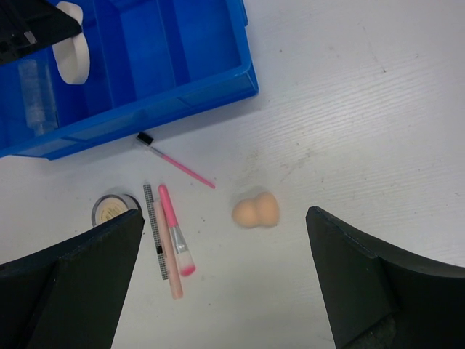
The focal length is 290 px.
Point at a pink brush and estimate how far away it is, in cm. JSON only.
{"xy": [186, 265], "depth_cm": 37.3}
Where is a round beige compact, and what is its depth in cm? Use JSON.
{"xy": [110, 206], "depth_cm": 37.9}
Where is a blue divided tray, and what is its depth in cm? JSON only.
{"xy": [175, 81], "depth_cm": 32.7}
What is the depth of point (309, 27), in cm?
35.1
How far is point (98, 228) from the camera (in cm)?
11.3
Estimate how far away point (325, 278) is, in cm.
12.1
